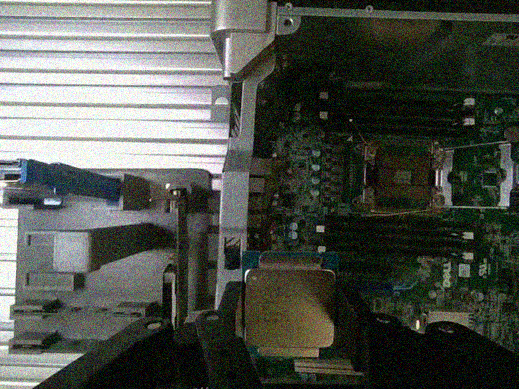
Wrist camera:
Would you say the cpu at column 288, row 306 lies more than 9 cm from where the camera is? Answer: Yes
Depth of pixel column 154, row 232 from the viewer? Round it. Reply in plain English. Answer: Around 37 cm.
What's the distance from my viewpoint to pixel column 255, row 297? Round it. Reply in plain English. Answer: Close to 14 cm.
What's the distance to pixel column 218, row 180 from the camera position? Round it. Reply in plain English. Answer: Estimated at 37 cm.
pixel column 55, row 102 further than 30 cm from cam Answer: Yes
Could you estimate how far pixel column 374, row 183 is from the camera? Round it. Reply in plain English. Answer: 35 cm.
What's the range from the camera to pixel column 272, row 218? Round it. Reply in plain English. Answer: That's 35 cm.
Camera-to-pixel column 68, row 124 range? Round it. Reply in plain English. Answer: I'd say 39 cm.
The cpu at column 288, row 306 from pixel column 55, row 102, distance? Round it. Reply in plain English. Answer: Straight line: 39 cm.
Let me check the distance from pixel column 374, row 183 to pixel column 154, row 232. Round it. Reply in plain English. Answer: 24 cm or so.
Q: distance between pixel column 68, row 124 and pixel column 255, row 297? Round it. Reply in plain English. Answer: Roughly 35 cm.
